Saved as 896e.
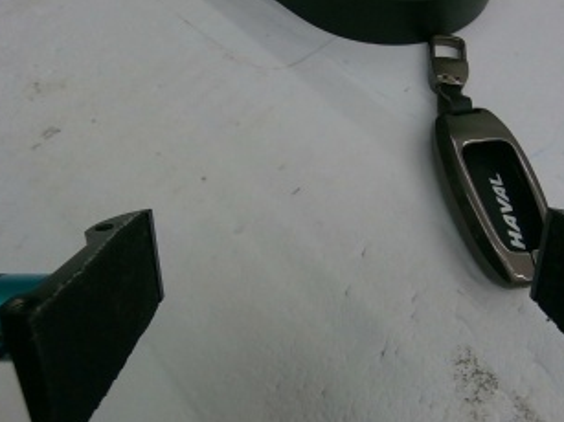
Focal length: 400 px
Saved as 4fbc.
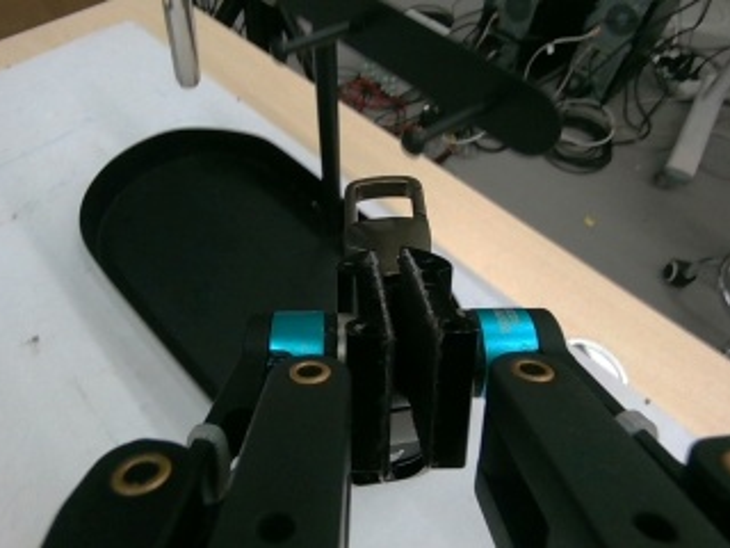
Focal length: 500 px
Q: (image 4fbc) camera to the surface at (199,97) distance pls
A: 0.448 m.
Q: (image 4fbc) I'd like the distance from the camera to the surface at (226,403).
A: 0.074 m.
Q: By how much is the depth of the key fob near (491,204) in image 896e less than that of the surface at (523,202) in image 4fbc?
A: 1.112 m.
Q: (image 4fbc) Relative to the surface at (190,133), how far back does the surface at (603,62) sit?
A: 1.040 m.
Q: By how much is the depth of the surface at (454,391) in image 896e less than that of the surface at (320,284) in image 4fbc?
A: 0.187 m.
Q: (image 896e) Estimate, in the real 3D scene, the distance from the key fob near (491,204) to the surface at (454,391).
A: 0.079 m.
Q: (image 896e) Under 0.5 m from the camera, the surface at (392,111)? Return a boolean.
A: True
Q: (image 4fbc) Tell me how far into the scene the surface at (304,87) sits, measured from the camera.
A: 0.491 m.
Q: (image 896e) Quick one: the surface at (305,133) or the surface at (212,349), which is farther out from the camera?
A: The surface at (305,133).
